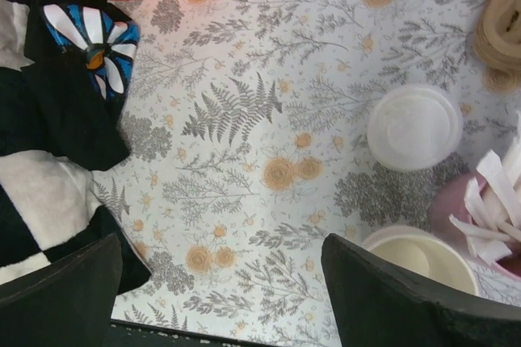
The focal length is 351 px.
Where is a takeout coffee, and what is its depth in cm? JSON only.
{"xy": [414, 126], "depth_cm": 38.3}
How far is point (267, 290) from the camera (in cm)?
48.2
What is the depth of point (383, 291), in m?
0.091
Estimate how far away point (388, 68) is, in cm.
43.8
